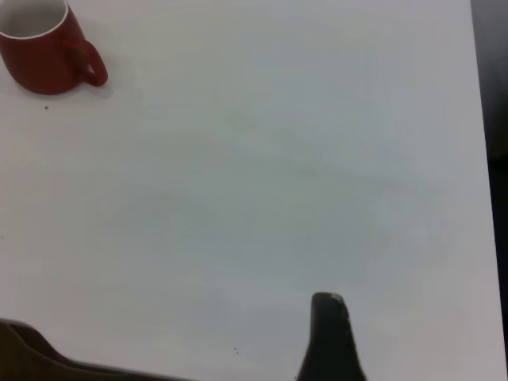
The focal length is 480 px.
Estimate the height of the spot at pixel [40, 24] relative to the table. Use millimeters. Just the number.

63

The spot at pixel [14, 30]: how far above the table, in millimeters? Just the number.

69

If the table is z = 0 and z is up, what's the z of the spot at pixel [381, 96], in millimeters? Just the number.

0

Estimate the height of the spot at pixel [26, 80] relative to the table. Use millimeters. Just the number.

32

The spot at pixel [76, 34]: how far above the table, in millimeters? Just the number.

76

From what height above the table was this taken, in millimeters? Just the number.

469

